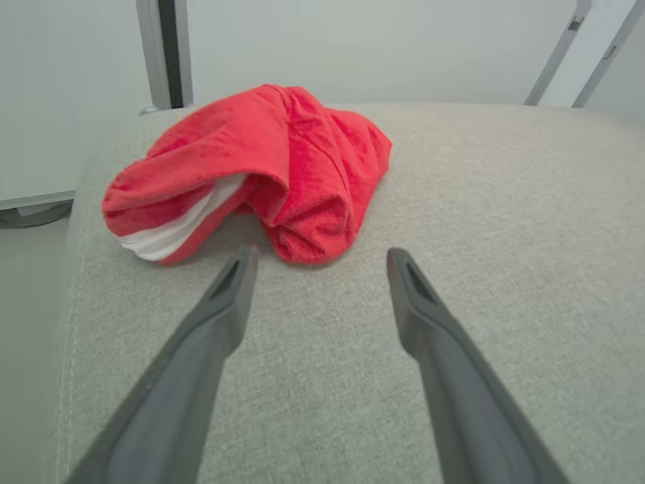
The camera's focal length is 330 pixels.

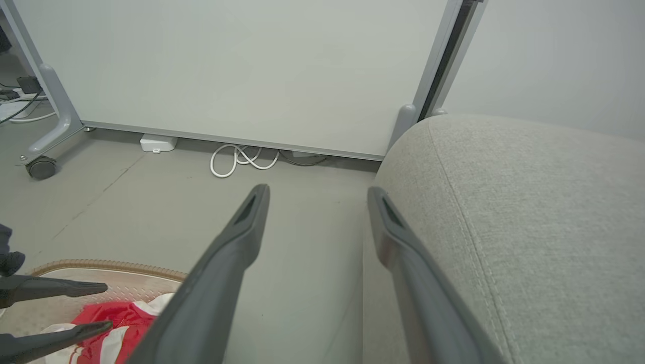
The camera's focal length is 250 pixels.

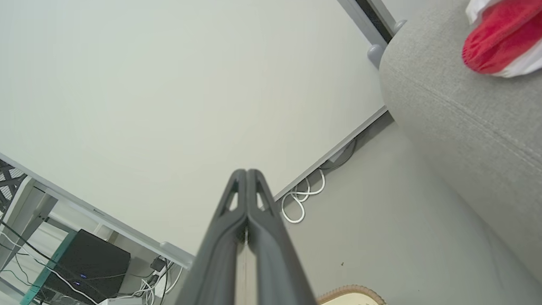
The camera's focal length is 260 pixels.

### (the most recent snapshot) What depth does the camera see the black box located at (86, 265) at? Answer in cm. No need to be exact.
approx. 176 cm

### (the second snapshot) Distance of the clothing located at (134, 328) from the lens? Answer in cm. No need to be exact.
approx. 31 cm

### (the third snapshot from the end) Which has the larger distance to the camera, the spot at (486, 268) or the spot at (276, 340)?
the spot at (486, 268)

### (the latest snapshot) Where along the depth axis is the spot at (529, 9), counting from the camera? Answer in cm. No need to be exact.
approx. 18 cm

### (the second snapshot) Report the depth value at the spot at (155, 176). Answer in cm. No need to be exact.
approx. 67 cm

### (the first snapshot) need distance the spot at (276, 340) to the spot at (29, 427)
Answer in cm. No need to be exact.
approx. 49 cm

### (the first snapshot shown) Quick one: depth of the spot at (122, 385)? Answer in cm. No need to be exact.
approx. 16 cm

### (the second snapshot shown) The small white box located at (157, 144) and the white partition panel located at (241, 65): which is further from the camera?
the small white box

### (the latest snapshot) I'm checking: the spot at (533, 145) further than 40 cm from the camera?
no

